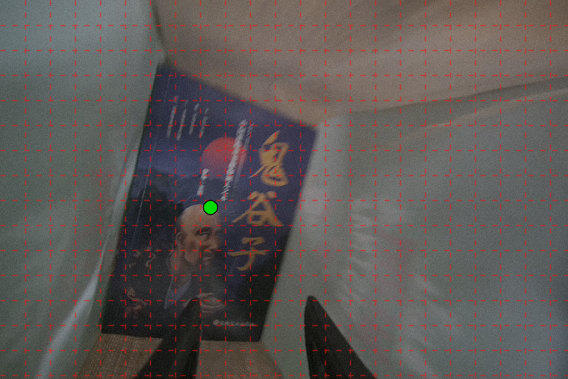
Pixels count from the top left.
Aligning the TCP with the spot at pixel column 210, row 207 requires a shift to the left.
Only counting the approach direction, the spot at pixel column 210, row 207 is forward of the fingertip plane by 104 millimetres.
